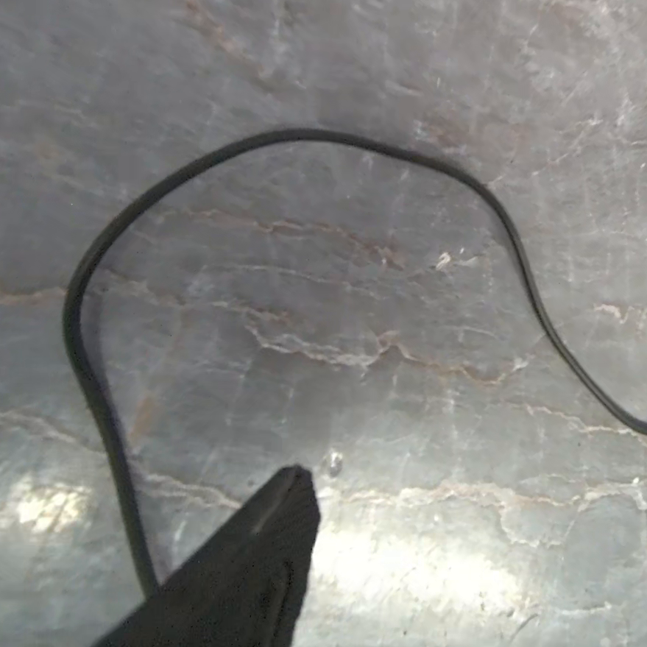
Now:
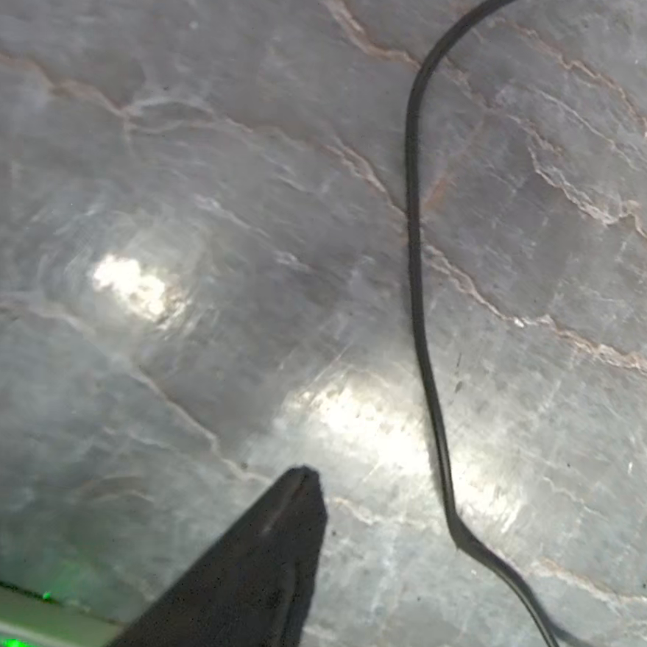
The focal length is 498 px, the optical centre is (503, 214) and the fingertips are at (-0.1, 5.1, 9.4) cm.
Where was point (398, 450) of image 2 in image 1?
out of view
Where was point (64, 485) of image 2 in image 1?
out of view
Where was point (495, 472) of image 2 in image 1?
out of view
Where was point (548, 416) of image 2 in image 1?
[362, 593]
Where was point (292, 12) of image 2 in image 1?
out of view
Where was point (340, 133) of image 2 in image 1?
out of view
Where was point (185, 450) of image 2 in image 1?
out of view
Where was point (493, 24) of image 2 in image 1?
[162, 220]
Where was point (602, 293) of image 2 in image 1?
[385, 437]
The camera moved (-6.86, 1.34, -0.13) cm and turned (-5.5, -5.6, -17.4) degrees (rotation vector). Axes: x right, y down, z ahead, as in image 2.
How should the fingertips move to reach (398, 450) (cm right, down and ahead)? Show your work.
Match in image 1: out of view, so can't triangulate
Depth by eye ≈ 14.6 cm
Right of the camera ≈ -3.1 cm
Down from the camera ≈ 6.5 cm
From the fingertips = (right, down, depth) - fingertips = (-3.1, 6.5, 14.6) - (-0.1, 5.1, 9.4) = (-3.0, 1.4, 5.2) cm
Between the fingers? no
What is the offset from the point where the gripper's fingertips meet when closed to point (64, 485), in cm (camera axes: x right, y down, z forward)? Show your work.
Match in image 1: out of view, so can't triangulate
Depth by eye ≈ 11.8 cm
Right of the camera ≈ -10.5 cm
Down from the camera ≈ 6.0 cm
From the fingertips = (right, down, depth) - fingertips = (-10.5, 6.0, 11.8) - (-0.1, 5.1, 9.4) = (-10.4, 0.9, 2.4) cm
Between the fingers? no
